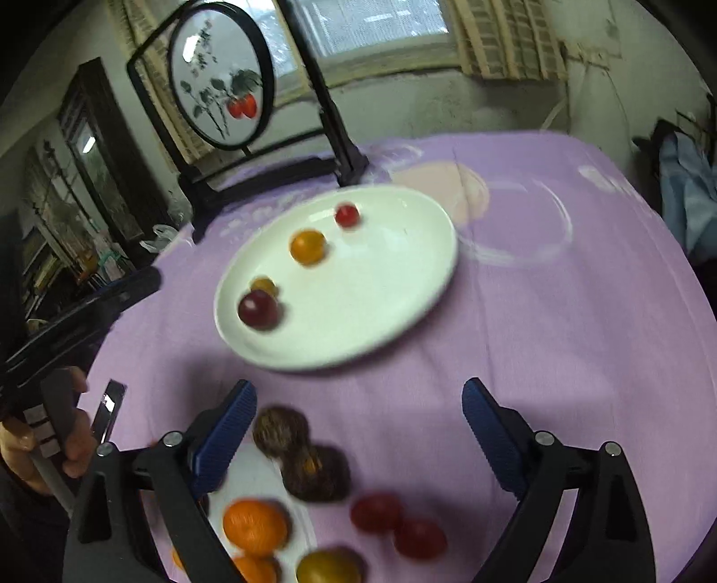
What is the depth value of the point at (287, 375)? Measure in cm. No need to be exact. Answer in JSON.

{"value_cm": 23}

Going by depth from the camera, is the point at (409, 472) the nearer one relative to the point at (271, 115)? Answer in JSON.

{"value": true}

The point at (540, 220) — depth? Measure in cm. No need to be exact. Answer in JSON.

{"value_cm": 24}

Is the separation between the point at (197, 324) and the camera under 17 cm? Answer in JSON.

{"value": false}

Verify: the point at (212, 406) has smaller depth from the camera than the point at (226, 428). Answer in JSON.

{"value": false}

